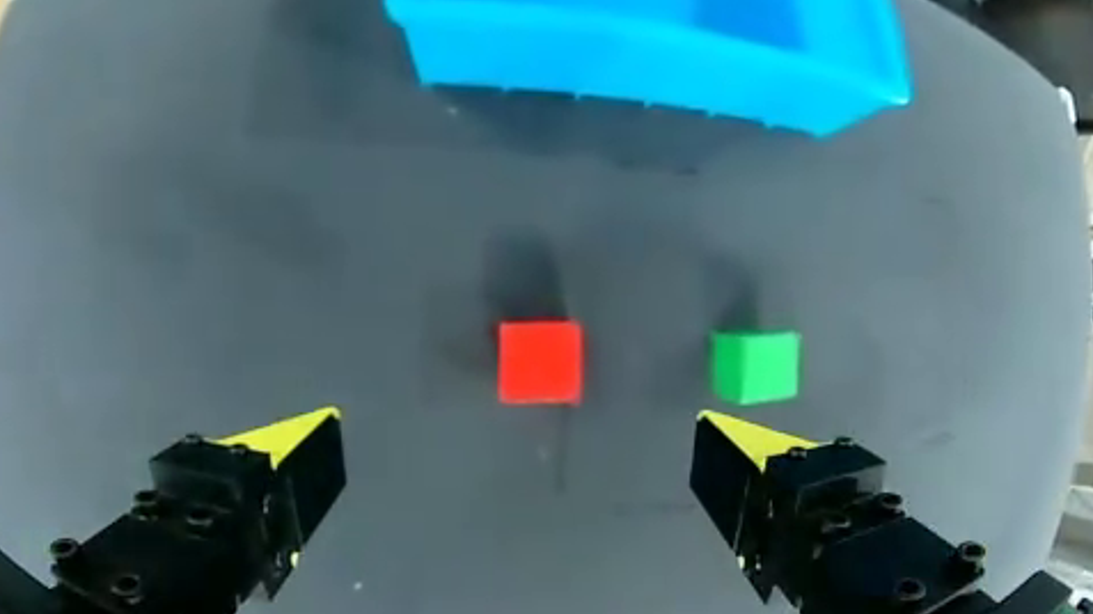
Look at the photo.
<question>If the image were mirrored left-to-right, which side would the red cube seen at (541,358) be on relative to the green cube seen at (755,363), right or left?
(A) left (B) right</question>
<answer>B</answer>
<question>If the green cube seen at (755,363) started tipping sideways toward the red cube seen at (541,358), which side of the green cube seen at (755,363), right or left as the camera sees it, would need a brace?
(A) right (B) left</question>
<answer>B</answer>
